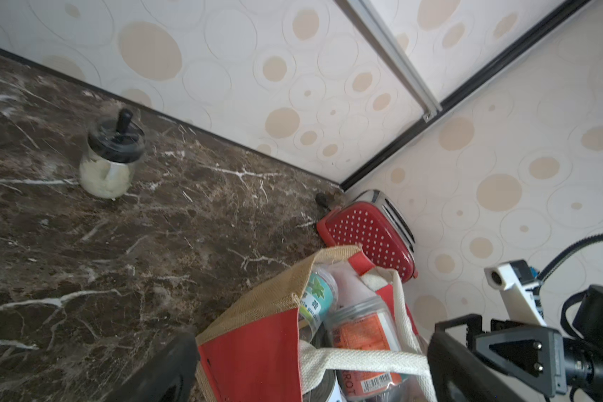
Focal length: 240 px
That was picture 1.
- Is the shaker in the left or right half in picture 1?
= left
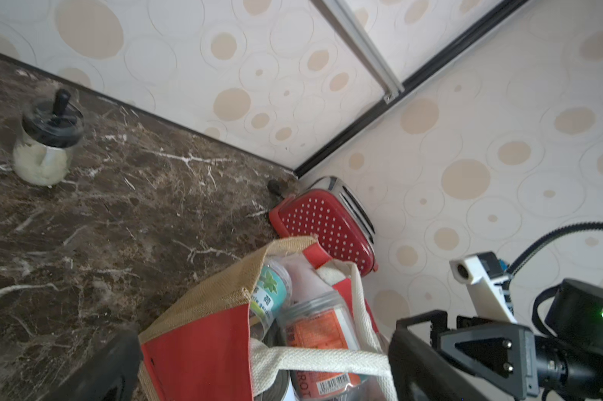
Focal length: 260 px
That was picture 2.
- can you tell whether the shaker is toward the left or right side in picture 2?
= left
